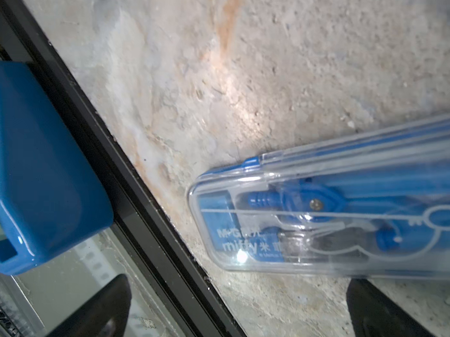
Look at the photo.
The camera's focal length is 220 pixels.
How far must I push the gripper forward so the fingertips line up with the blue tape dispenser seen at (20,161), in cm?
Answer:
Around 4.6 cm forward.
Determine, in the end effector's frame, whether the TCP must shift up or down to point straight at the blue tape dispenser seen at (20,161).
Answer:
Move up.
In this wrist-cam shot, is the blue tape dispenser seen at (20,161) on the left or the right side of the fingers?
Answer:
Left, no doubt.
